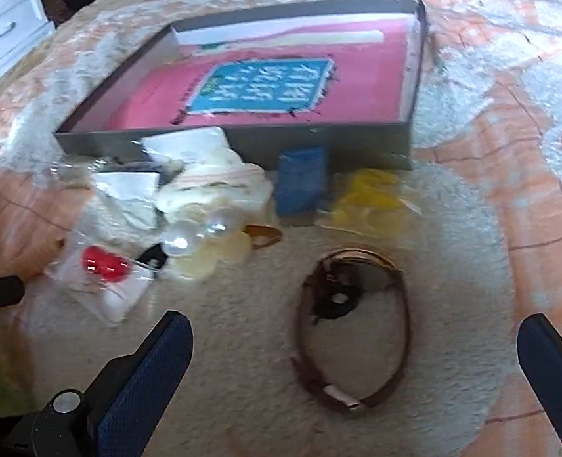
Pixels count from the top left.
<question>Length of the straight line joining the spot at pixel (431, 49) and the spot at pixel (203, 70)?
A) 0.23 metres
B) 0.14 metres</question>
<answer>A) 0.23 metres</answer>
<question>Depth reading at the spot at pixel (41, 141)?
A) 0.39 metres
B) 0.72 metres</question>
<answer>A) 0.39 metres</answer>
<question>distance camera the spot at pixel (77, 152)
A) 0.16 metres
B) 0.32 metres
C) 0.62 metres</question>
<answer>B) 0.32 metres</answer>
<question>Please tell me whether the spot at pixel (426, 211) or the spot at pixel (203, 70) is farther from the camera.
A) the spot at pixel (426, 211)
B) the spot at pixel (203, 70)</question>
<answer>B) the spot at pixel (203, 70)</answer>
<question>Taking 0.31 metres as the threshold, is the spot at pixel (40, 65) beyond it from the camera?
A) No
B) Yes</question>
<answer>B) Yes</answer>
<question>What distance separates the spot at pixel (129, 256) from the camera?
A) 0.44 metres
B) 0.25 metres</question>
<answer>B) 0.25 metres</answer>
